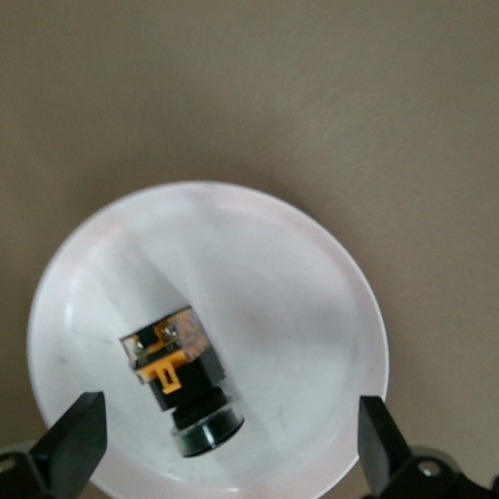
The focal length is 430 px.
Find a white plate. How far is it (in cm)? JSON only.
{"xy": [285, 303], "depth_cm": 22.8}
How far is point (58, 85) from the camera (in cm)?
22.3
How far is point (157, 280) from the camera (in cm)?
23.1
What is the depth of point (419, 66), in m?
0.209
